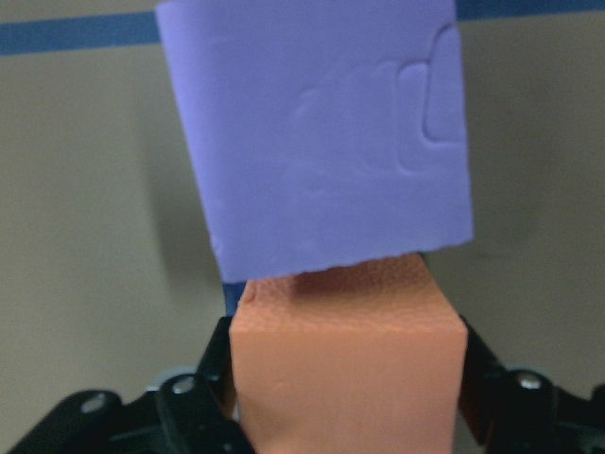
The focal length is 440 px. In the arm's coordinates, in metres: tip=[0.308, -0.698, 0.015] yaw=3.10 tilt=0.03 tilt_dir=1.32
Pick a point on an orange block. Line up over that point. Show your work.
Orange block: at (345, 379)
Spot straight below the gripper: (342, 332)
Offset right in the picture: about 0.000 m
Offset up in the picture: about 0.012 m (as if seen from straight overhead; perspective puts the point's pixel below the landing spot)
Picture right, in the arm's axes = (cos(yaw), sin(yaw)) = (cos(3.10), sin(3.10)) = (-0.999, 0.042)
Picture up, in the arm's axes = (-sin(yaw), cos(yaw)) = (-0.042, -0.999)
Move = offset right * picture right + offset up * picture up = 0.000 * (-0.999, 0.042) + 0.012 * (-0.042, -0.999) = (-0.001, -0.012) m
New position = tip + move = (0.308, -0.698) + (-0.001, -0.012) = (0.307, -0.710) m
Distance to move = sqrt((-0.001)^2 + (-0.012)^2) = 0.012 m
Lined up before moving (within 0.02 m)? 0.012 < 0.02, so yes
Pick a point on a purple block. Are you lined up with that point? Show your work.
Purple block: at (317, 142)
Spot straight below the gripper: (342, 332)
Offset right in the picture: about -0.007 m
Offset up in the picture: about 0.070 m
Picture right, in the arm's axes = (cos(yaw), sin(yaw)) = (cos(3.10), sin(3.10)) = (-0.999, 0.042)
Picture up, in the arm's axes = (-sin(yaw), cos(yaw)) = (-0.042, -0.999)
Move = offset right * picture right + offset up * picture up = -0.007 * (-0.999, 0.042) + 0.070 * (-0.042, -0.999) = (0.004, -0.070) m
New position = tip + move = (0.308, -0.698) + (0.004, -0.070) = (0.312, -0.768) m
Distance to move = sqrt(0.004^2 + (-0.070)^2) = 0.070 m
Lined up (within 0.02 m)? 0.070 >= 0.02, so no
